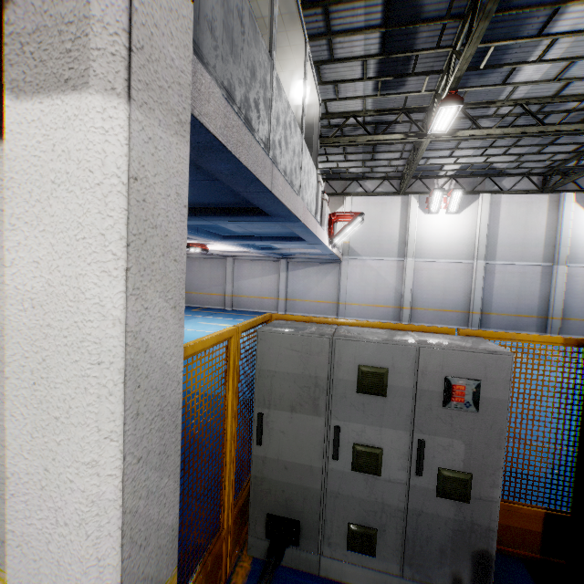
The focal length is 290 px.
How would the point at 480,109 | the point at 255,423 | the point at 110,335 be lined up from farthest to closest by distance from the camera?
1. the point at 480,109
2. the point at 255,423
3. the point at 110,335

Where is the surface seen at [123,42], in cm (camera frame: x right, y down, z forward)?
(-61, -91, 107)

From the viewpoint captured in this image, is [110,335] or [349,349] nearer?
[110,335]

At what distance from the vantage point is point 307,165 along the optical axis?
245 inches

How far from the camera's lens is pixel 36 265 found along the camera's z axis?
1115mm

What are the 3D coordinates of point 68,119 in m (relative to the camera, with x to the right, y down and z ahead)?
(-0.80, -0.62, 1.05)

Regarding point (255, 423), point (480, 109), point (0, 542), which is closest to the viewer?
point (0, 542)

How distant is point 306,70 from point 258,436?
6.29m

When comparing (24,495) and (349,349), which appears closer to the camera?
(24,495)

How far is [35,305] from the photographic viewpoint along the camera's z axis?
112 centimetres

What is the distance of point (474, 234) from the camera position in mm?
17344

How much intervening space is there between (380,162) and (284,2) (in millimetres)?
12777

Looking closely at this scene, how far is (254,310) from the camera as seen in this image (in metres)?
20.9

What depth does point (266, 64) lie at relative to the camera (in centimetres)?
351

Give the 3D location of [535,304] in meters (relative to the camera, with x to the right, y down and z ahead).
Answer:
(13.98, 0.71, 16.78)

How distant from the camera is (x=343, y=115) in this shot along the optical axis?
11.4 metres

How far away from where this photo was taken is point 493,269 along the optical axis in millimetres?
17188

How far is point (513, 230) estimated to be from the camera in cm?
1688

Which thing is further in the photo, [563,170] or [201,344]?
[563,170]

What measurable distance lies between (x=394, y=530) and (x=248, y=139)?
12.7 feet

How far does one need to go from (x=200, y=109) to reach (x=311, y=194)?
5.05 m

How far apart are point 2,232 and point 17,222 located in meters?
0.47

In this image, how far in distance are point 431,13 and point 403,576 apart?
10.5m
